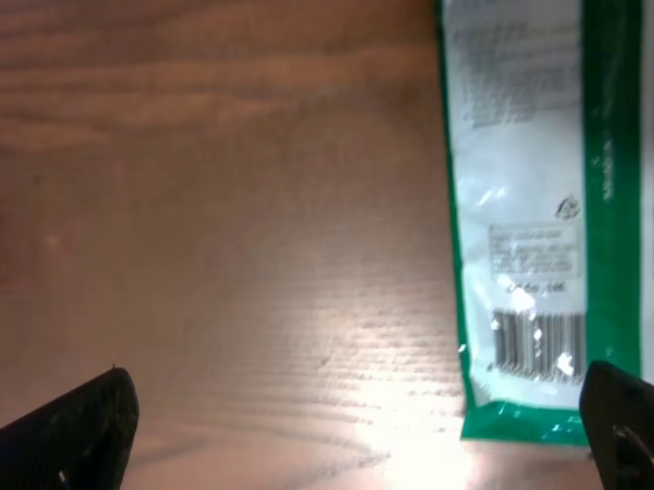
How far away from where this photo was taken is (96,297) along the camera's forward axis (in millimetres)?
263

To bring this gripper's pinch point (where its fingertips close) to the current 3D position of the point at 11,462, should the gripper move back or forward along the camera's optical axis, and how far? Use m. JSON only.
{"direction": "back", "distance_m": 0.030}

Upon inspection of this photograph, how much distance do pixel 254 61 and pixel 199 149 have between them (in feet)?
0.168

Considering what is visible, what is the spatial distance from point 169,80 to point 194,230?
0.250 ft

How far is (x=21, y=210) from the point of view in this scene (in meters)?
0.267

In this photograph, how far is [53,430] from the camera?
0.239 feet

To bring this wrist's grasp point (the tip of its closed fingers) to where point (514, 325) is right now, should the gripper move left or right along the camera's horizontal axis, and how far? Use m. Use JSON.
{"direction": "right", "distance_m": 0.076}

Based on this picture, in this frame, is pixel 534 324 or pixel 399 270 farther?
pixel 399 270

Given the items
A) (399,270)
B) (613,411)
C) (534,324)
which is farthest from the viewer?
(399,270)

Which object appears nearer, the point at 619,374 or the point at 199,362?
the point at 619,374

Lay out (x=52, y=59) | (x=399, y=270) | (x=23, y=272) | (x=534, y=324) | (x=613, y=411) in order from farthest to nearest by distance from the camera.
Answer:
(x=23, y=272) > (x=52, y=59) > (x=399, y=270) > (x=534, y=324) > (x=613, y=411)

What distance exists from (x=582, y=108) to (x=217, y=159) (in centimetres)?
16.5

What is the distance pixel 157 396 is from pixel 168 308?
5.7 centimetres

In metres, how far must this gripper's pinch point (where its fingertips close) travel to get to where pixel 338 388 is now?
0.140

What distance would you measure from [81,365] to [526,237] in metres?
0.264

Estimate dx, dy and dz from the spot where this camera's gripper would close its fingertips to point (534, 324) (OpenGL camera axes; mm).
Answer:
(83, 1, -88)

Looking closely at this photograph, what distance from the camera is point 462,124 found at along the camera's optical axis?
179mm

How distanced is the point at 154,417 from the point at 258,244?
0.426ft

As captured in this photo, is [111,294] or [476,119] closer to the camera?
[476,119]

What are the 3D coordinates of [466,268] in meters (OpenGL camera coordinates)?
(0.061, -0.010, -0.190)

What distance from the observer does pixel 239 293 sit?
23.6 centimetres

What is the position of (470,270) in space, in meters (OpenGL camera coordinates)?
(0.063, -0.011, -0.189)

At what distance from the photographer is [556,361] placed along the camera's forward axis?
0.183m

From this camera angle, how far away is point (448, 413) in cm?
21.5

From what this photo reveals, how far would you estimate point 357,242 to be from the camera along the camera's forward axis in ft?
0.695

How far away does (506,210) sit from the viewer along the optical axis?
178 mm

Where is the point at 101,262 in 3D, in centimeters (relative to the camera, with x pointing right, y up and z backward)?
(-12.8, -1.0, -25.7)
